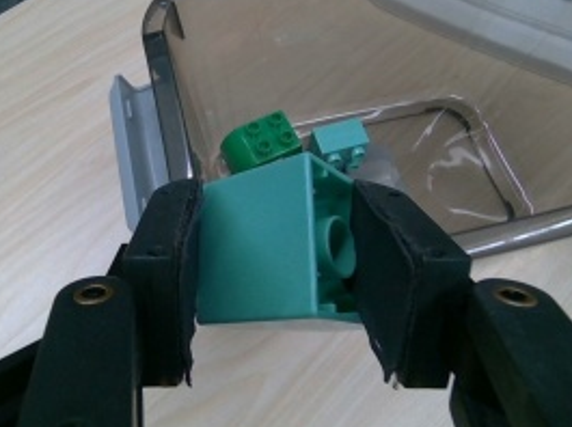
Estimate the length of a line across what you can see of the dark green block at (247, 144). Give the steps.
Actual size ≈ 5.2 cm
Edges: (221, 154), (295, 129)
Apparent size = √((295 − 221)² + (154 − 129)²) = 78 px
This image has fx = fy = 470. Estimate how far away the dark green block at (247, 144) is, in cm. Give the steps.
Distance from the camera = focal length × actual size ÷ apparent size = 470 × 5.2 ÷ 78 = 31.3 cm
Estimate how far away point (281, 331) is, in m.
0.279
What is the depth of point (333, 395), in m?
0.263
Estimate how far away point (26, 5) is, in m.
0.405
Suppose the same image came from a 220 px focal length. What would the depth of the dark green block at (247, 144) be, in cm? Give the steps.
Distance from the camera = focal length × actual size ÷ apparent size = 220 × 5.2 ÷ 78 = 14.7 cm
